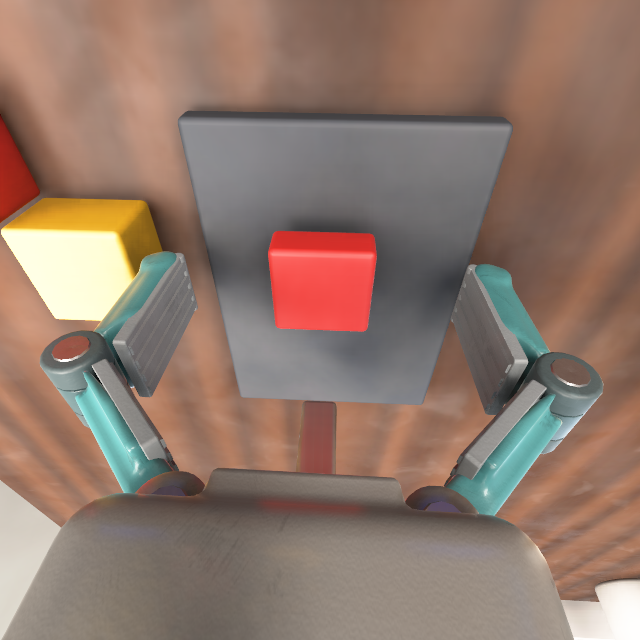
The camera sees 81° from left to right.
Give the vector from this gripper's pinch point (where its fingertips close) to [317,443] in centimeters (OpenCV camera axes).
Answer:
(-0.2, 5.8, 0.1)

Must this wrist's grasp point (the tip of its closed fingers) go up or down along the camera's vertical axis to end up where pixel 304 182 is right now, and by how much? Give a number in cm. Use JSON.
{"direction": "up", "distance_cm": 3.2}

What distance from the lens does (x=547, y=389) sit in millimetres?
88

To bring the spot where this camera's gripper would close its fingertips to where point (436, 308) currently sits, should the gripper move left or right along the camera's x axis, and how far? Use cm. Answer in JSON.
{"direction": "right", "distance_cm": 4.7}

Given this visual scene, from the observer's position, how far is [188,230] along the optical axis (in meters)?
0.15

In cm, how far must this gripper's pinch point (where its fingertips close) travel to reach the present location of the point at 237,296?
4.1

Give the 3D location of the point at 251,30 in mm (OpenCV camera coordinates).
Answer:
(-19, -80, 104)

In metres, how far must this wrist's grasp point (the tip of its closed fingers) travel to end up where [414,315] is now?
0.05

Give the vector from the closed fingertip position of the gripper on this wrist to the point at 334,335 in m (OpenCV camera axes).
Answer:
(0.005, 0.020, 0.033)

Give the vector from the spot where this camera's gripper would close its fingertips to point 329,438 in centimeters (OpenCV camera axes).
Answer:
(0.2, 5.7, 0.2)

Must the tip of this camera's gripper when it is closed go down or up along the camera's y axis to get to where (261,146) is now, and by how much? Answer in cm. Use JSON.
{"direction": "up", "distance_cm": 4.1}

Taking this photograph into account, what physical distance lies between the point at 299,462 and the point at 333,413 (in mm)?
24

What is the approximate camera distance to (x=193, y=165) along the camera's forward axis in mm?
120

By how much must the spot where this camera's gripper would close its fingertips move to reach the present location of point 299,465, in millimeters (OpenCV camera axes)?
(-9, 64, -5)

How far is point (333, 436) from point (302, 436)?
0.01 metres

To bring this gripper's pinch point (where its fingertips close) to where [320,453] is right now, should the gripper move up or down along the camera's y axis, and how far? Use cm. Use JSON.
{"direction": "down", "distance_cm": 6.0}

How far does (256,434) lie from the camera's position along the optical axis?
0.816 ft

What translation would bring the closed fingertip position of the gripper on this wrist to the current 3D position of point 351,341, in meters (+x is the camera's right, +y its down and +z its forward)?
(0.013, 0.022, 0.035)

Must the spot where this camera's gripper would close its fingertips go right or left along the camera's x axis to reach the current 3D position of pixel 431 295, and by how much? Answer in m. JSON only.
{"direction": "right", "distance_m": 0.044}

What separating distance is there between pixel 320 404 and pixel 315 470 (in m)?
0.03
